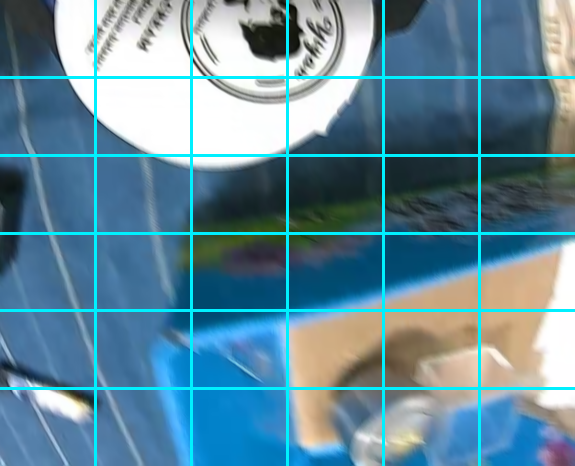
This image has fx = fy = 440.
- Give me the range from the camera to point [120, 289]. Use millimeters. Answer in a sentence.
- The camera is separated from point [120, 289] by 260 millimetres.
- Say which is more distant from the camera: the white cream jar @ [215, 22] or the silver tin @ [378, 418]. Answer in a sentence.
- Given the white cream jar @ [215, 22] and the silver tin @ [378, 418], the farther one from the lens is the silver tin.
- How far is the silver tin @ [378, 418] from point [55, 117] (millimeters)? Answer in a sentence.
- Going straight from the silver tin @ [378, 418] to point [55, 117] covers 281 millimetres.
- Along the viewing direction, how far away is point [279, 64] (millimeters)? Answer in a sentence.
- From the lens, point [279, 64] is about 82 millimetres away.
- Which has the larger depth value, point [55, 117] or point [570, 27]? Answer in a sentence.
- Between point [570, 27] and point [55, 117], the one that lies farther from the camera is point [570, 27].
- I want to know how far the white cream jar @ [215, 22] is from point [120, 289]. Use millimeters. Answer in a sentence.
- The vector from the white cream jar @ [215, 22] to point [120, 289] has a length of 219 millimetres.
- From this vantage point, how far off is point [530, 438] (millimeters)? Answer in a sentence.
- Relative to the camera, point [530, 438] sits at a depth of 329 millimetres.
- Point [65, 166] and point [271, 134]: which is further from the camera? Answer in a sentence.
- Of point [65, 166] and point [271, 134], the one sitting further away is point [65, 166].
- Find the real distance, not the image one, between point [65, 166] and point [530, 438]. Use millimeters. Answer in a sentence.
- The real-world distance between point [65, 166] and point [530, 438] is approximately 443 millimetres.
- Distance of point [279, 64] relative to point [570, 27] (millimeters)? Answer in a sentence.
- distance from point [570, 27] to point [279, 64] is roughly 311 millimetres
